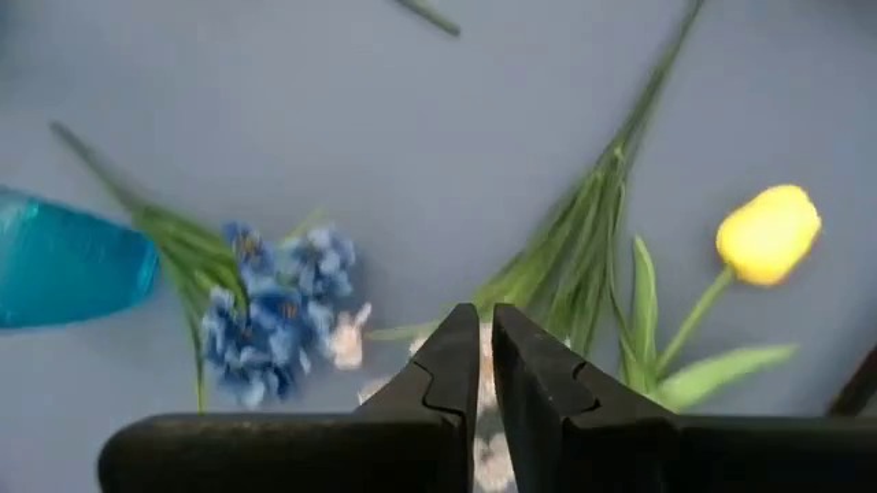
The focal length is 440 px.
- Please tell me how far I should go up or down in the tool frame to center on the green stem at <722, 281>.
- 4.3cm down.
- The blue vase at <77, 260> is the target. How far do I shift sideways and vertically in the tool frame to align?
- 21.0cm to the left, 3.4cm down.
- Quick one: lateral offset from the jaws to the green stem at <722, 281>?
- 13.9cm to the right.
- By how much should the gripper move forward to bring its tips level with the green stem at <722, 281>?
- Approx. 12.0cm.
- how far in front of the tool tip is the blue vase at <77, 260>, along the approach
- Approx. 12.5cm.
